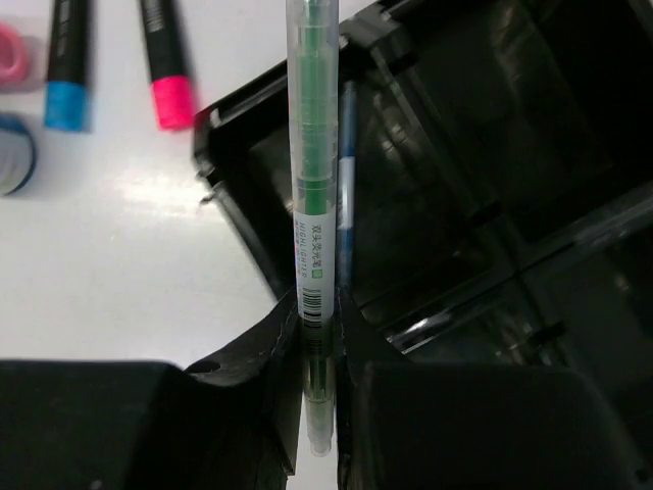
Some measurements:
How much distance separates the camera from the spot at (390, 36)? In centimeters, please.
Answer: 20.5cm
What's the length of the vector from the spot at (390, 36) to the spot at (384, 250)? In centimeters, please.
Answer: 13.9cm
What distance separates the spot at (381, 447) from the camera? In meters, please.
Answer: 0.031m
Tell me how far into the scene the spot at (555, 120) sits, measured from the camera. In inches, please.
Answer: 10.7in
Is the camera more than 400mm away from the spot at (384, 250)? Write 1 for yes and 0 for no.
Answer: 0
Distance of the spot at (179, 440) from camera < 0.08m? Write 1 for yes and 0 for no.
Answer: 1
